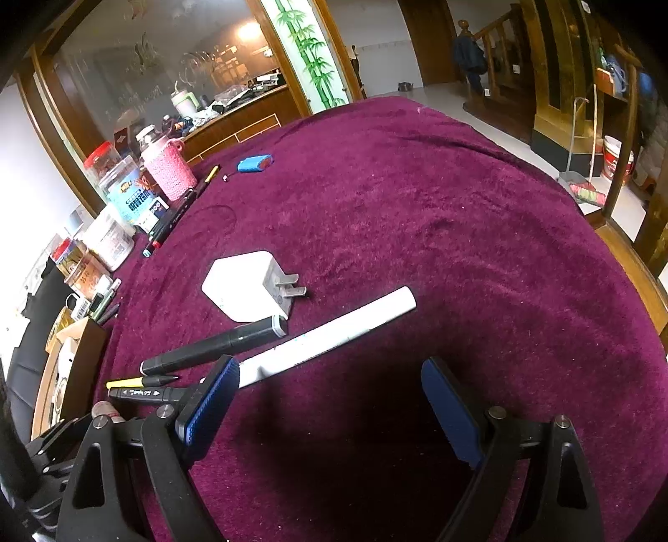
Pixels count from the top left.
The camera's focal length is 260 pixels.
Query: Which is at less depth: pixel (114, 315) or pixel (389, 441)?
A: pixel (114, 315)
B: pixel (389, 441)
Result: B
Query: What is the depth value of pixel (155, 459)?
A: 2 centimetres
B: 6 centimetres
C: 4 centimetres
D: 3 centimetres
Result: C
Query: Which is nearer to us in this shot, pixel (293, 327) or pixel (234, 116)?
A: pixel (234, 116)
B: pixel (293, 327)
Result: B
